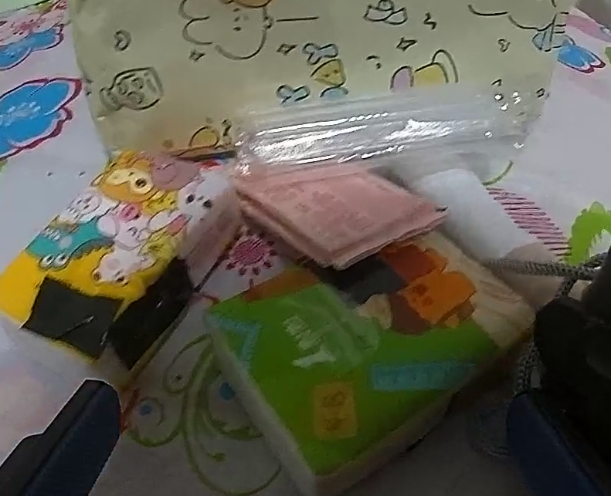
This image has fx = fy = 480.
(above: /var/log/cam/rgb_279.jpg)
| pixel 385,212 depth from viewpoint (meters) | 0.135 |
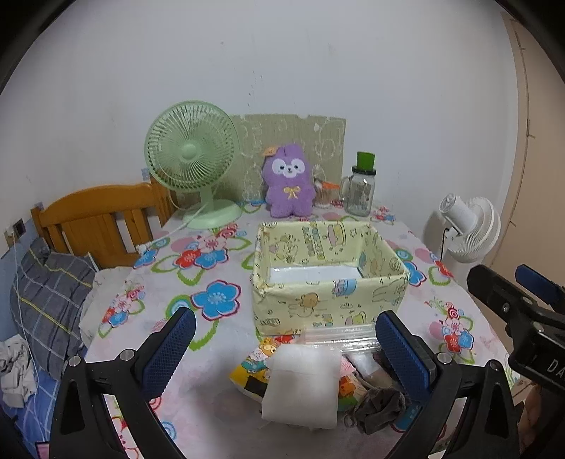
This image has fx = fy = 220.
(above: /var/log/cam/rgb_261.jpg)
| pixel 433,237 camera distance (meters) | 0.848 |
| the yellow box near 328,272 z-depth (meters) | 0.380 |
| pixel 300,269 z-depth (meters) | 0.386 |
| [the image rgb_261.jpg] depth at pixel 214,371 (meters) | 0.231 |
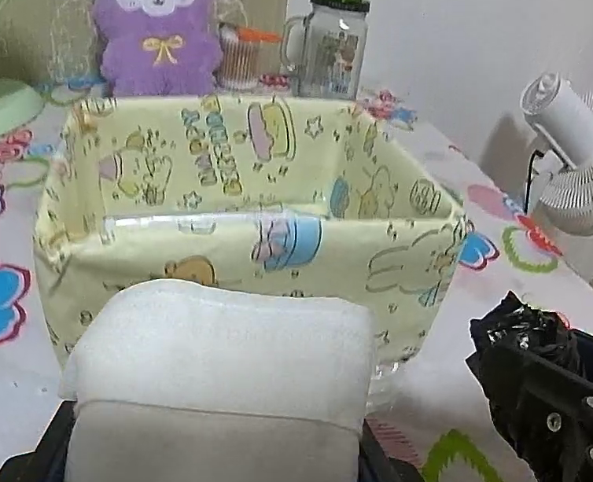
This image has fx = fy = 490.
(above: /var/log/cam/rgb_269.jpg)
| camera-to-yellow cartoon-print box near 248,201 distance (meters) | 0.345 |
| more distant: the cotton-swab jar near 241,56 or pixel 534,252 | cotton-swab jar near 241,56 |
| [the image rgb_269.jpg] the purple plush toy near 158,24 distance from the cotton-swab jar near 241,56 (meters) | 0.122 |
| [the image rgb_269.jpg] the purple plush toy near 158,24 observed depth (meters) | 0.481 |
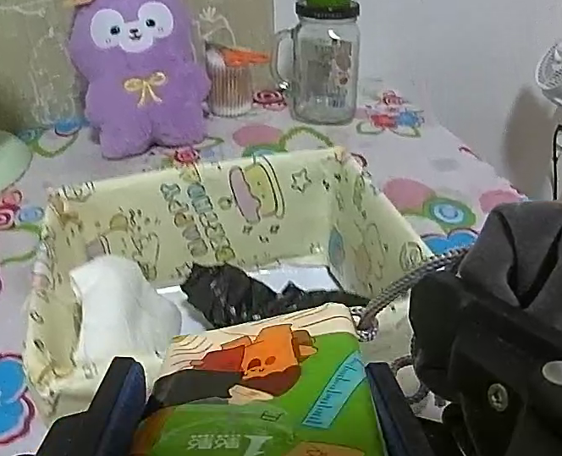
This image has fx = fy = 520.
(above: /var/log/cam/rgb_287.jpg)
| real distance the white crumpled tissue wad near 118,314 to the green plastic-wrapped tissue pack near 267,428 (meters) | 0.182 |
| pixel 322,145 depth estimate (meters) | 0.558 |
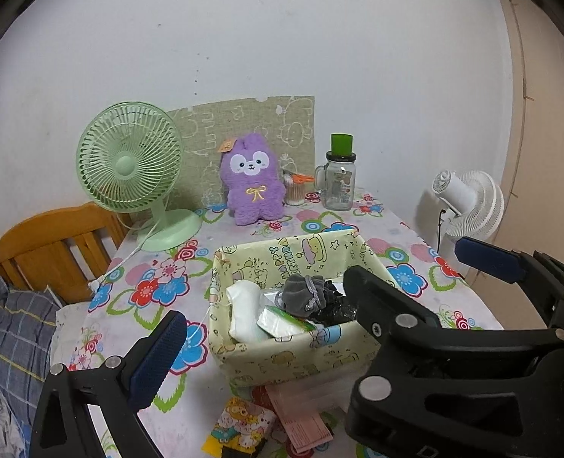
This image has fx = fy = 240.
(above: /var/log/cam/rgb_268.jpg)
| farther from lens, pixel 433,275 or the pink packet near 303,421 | pixel 433,275 |
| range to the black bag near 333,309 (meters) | 0.266 |
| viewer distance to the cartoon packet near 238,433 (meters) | 0.158 |
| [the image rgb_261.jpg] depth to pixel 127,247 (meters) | 0.730 |
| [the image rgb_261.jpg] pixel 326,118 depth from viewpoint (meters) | 0.578 |
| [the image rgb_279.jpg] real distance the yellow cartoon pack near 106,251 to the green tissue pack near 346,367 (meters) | 0.075 |
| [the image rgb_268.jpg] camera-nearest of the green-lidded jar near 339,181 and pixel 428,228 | green-lidded jar near 339,181 |
